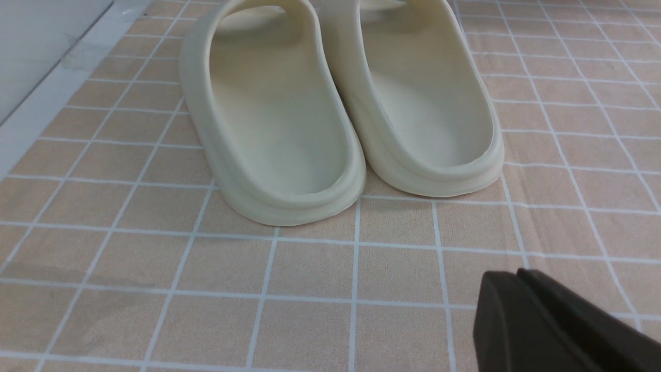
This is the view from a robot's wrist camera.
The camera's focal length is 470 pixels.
[request] If I'm looking through this camera, how far away is the surface at (383, 97) (cm)?
[reply] about 35.2cm
[request] Who is nearer to the camera, the surface at (631, 34) or the surface at (129, 335)?
[reply] the surface at (129, 335)
[request] Need depth of the cream slippers located at (335, 104) from the camera. Measure in cm.
[reply] about 31.2cm
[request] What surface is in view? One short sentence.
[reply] It is a tiled floor with pale grout lines.
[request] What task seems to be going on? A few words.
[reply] Possibly picking up or arranging footwear
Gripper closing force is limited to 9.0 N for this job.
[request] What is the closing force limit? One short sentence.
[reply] The closing force limit is 9.0 N.
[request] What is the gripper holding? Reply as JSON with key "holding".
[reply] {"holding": null}
